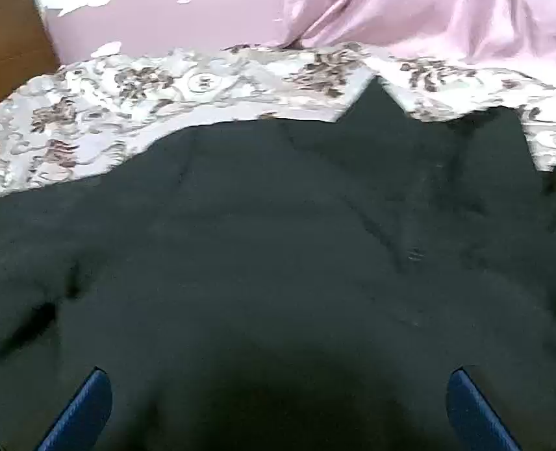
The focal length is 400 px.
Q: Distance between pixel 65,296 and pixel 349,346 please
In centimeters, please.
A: 15.6 cm
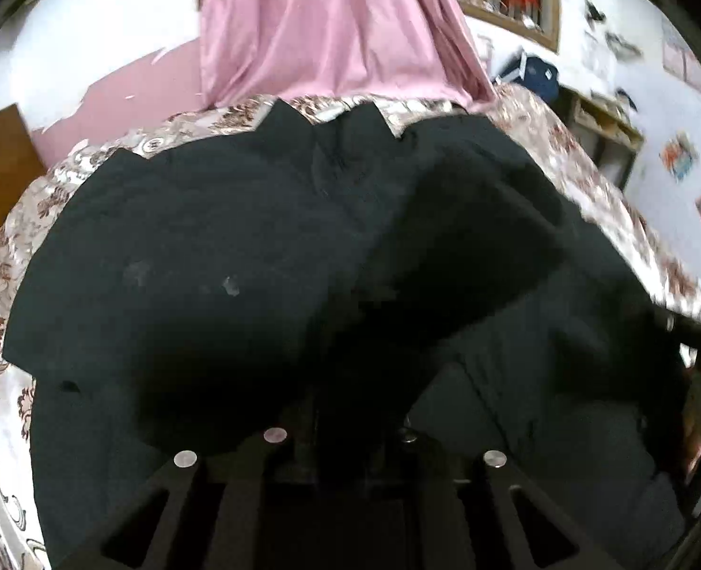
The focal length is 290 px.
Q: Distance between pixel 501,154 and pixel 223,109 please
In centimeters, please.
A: 74.8 cm
